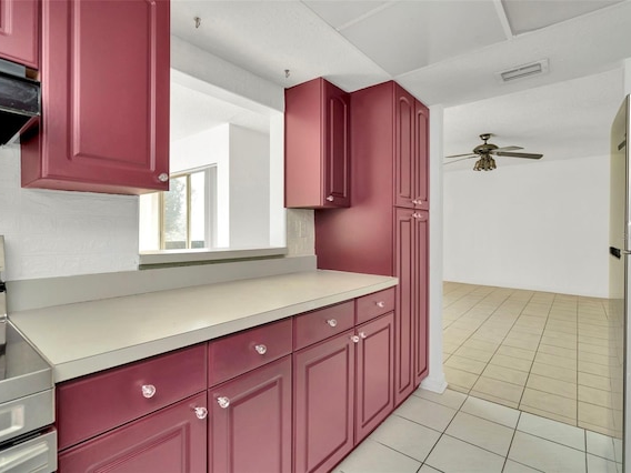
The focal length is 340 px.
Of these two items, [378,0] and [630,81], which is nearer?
[378,0]

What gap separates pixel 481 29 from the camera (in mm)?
1633

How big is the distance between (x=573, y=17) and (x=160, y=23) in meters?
1.78

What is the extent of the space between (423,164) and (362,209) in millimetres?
647

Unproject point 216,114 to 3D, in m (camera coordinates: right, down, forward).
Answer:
(-0.98, -1.19, 3.26)

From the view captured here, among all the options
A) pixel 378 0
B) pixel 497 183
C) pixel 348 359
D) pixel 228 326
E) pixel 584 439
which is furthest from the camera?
pixel 497 183

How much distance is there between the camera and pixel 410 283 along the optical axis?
2.35 metres

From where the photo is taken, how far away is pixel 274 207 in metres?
2.39

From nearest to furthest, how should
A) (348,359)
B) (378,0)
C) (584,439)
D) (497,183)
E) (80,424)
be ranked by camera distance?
(80,424), (378,0), (348,359), (584,439), (497,183)

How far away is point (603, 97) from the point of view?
3.04 meters

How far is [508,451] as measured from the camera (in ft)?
6.15

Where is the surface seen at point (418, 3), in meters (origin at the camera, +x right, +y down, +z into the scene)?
(0.44, -0.99, 1.44)

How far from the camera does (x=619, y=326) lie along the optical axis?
1.40m

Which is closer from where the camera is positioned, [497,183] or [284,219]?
[284,219]

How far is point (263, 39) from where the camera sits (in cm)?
167

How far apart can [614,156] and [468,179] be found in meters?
5.88

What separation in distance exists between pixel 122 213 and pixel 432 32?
1693 mm

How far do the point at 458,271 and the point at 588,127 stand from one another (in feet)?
12.6

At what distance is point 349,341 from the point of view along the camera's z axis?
168 centimetres

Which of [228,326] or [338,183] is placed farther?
[338,183]

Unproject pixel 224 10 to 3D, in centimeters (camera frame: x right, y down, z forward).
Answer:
(-39, -98, 144)

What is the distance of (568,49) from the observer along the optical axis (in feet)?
5.94

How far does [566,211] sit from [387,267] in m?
5.51
